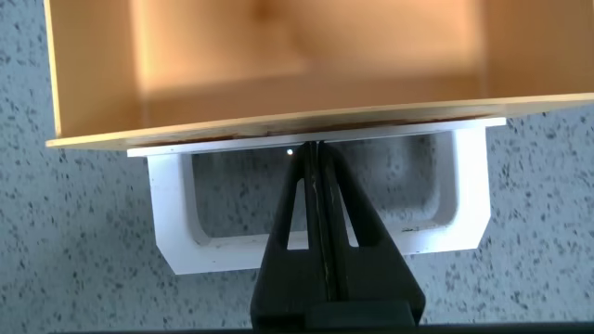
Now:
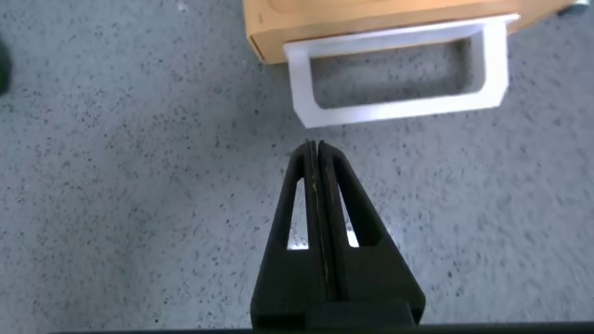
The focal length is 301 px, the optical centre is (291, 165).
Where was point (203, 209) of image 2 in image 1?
[37, 256]
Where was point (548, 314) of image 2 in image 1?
out of view
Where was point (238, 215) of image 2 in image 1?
[90, 266]
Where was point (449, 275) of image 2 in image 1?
out of view
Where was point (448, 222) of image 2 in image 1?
hidden
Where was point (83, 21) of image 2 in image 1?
out of view
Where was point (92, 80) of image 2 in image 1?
out of view
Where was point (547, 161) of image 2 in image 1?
[539, 190]
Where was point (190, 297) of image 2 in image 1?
out of view
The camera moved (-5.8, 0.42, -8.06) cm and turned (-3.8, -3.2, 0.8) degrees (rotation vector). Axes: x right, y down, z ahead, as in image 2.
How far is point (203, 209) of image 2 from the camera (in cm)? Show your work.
Match in image 1: (37, 256)
Lens distortion: small
Without the rotation = (37, 256) rotated by (3.8, 3.2, -0.8) degrees = (70, 234)
Disparity in x = 70 - 203 = -133 px
Pixels from centre = 70 - 291 = -221 px
Depth = (focal length · move right - pixels from centre · move ahead) / disparity = (301 · (-5.8) - (-221) · (-8.06)) / (-133) = (-1745.8 - 1781.26) / (-133) = -3527.06 / (-133) = 26.5 cm
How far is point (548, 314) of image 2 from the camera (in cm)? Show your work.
Match in image 1: out of view, so can't triangulate
Estimated depth ≈ 25.4 cm
